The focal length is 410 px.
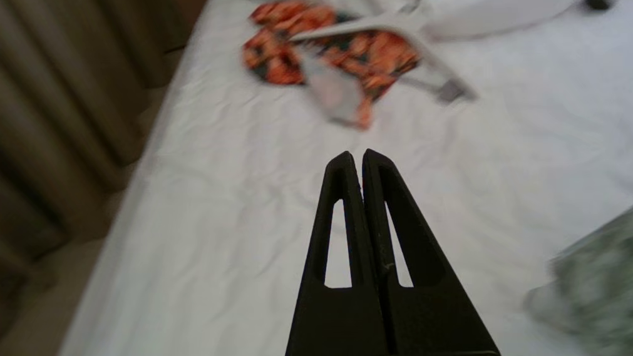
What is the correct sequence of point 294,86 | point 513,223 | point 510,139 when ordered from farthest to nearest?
point 294,86 → point 510,139 → point 513,223

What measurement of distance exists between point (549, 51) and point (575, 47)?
5.7 centimetres

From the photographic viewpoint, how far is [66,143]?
1332 mm

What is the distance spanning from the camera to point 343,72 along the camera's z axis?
863 mm

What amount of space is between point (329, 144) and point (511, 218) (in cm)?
34.1

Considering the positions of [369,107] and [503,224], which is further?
[369,107]

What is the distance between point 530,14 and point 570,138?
0.372 meters

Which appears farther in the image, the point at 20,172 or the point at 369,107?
the point at 20,172

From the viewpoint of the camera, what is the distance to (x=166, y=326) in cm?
55.3

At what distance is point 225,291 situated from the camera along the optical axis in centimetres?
58.2

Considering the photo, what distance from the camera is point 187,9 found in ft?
6.331

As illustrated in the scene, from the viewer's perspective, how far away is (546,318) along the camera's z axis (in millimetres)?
481

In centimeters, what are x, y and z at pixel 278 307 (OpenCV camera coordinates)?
(-5.3, 18.1, 55.7)

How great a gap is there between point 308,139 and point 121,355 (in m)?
0.467

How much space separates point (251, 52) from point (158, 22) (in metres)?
1.169

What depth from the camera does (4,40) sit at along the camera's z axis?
108.3 cm

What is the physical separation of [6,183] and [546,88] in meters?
1.471

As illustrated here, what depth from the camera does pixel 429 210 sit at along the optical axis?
63.7 cm

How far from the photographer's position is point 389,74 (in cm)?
87.6

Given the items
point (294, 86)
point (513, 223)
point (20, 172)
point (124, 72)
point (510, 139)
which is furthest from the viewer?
point (124, 72)

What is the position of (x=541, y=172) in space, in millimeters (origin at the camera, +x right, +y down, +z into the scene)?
(375, -9, 658)

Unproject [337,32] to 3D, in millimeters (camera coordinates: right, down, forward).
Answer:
(49, -336, 926)

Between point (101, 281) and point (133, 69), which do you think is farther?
point (133, 69)
